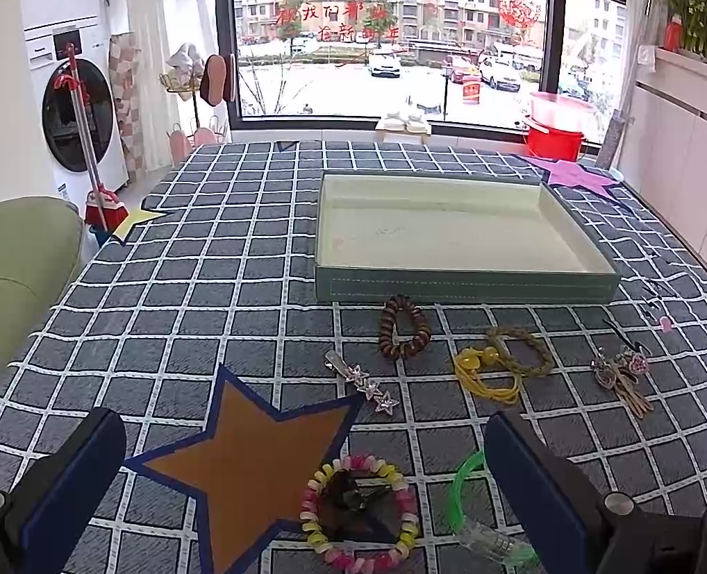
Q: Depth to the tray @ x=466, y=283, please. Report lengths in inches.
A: 14 in.
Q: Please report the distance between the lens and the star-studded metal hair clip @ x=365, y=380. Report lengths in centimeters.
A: 28 cm.
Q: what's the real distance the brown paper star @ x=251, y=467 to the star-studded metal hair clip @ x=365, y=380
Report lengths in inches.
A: 4 in.
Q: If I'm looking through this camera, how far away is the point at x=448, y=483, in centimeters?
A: 23 cm.
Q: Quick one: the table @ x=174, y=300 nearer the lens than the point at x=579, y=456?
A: No.
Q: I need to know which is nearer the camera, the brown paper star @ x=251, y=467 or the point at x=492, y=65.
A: The brown paper star @ x=251, y=467.
